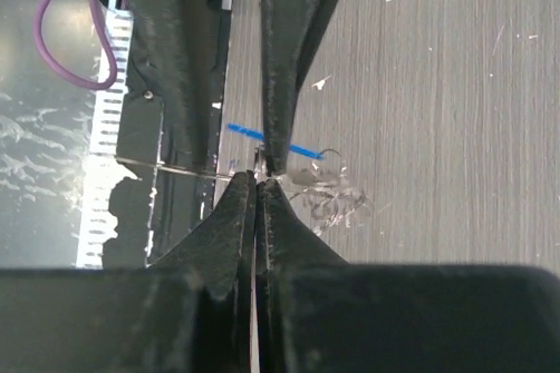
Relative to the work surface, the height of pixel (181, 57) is 36.6 centimeters.
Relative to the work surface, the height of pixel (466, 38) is 0.0 centimeters.
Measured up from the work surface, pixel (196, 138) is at 35.0 centimeters.
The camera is 49.6 centimeters above the work surface.
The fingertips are 34.5 centimeters off the work surface.
